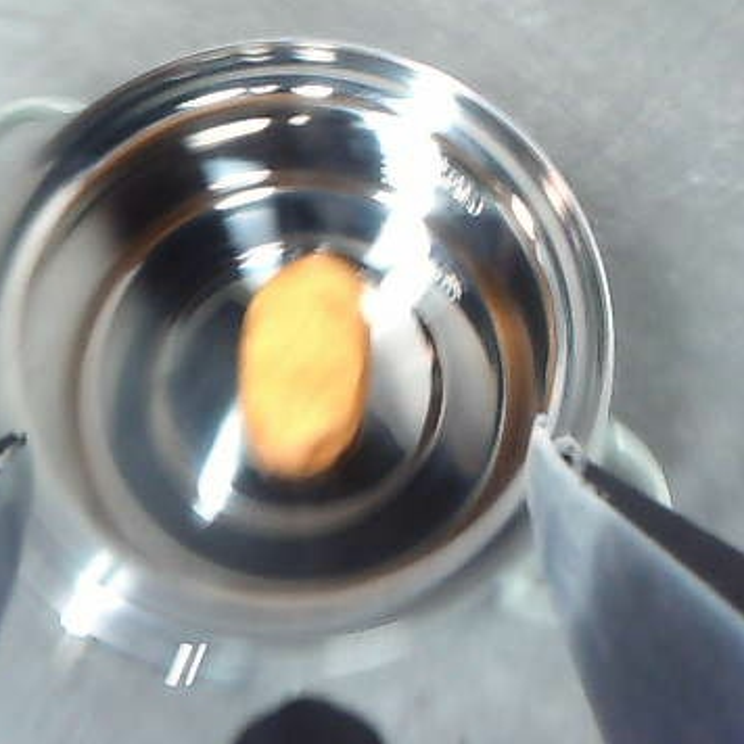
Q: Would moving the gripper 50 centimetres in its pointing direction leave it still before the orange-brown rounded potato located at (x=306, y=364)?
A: No
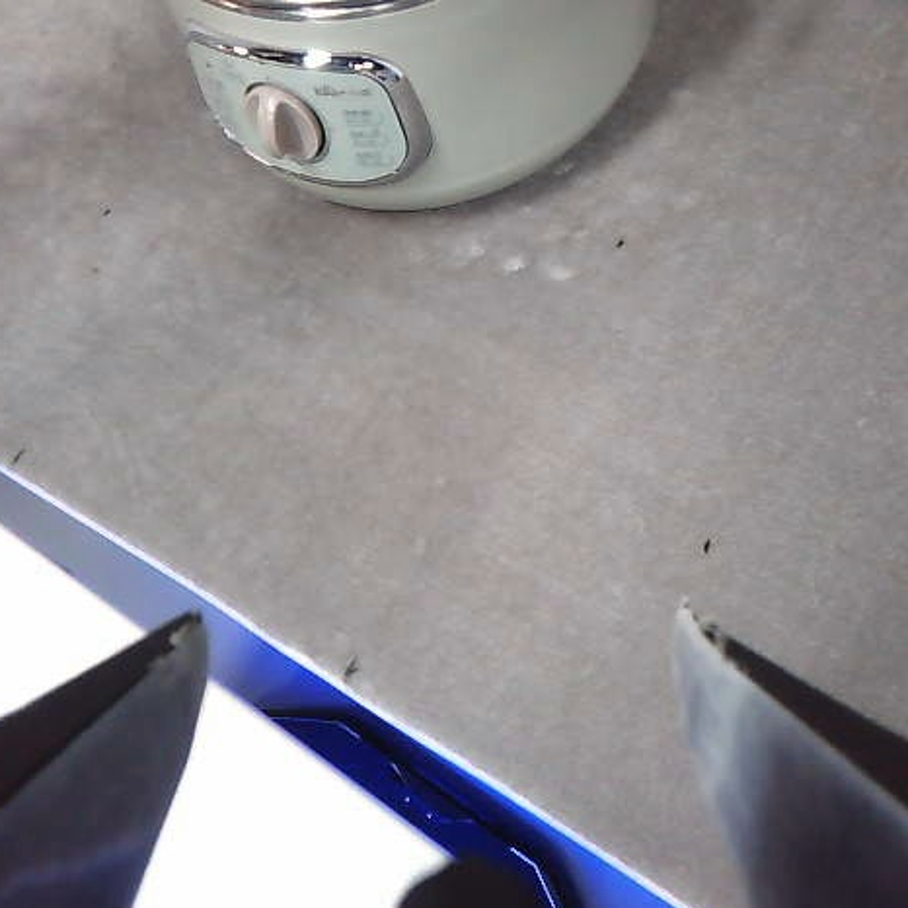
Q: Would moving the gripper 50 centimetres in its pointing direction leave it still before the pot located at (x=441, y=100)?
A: No
